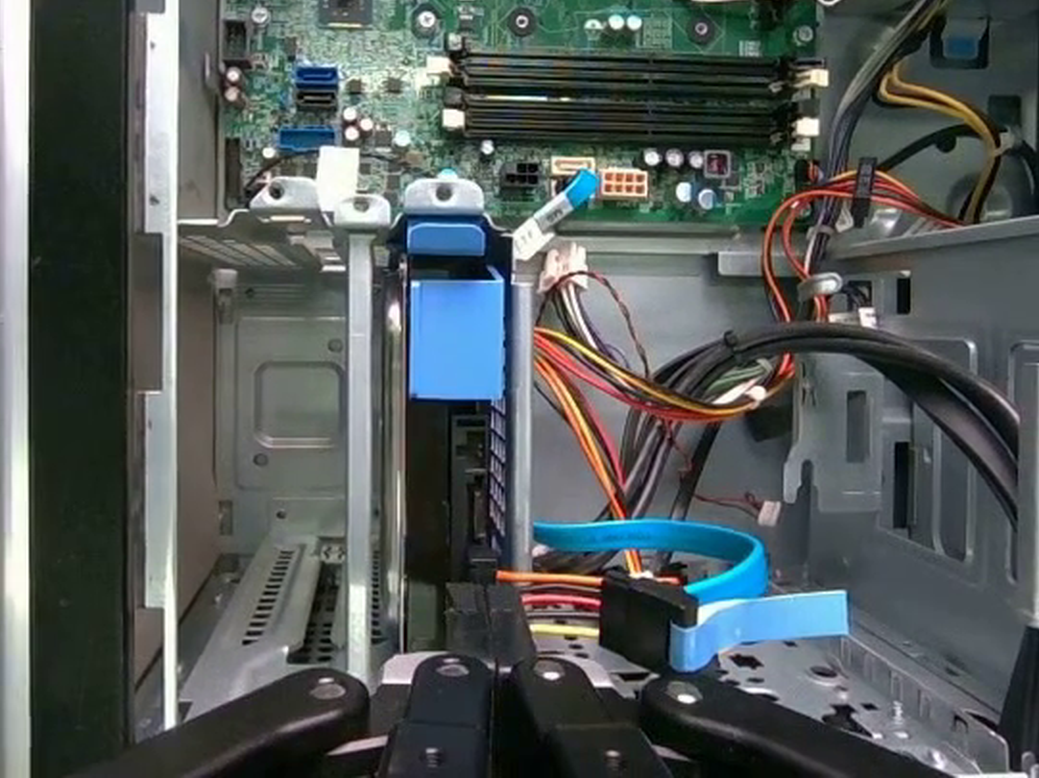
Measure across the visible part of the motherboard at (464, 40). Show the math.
True size ≈ 24.4 cm
Opposite edges: (223, 40), (817, 40)
Apparent size = 817 - 223 = 594 px
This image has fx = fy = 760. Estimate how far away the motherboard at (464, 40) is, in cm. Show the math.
Depth = focal length · true size / apparent size = 760 · 24.4 / 594 = 31.2 cm
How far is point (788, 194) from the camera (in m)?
0.318
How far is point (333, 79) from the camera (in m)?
0.299
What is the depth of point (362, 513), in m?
0.170
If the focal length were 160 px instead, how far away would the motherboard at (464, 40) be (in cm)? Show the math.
Depth = focal length · true size / apparent size = 160 · 24.4 / 594 = 6.6 cm
